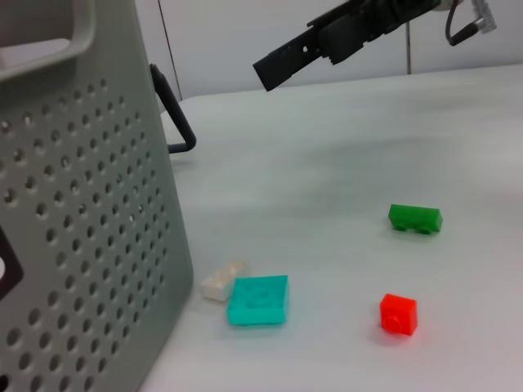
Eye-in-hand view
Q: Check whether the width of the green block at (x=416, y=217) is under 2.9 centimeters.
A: Yes
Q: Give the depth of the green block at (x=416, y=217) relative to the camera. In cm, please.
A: About 33.1 centimeters
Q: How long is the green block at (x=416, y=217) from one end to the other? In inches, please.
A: About 1.3 inches
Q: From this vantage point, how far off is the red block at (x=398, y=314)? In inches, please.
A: About 9.8 inches
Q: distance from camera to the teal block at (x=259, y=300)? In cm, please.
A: About 27.9 centimeters
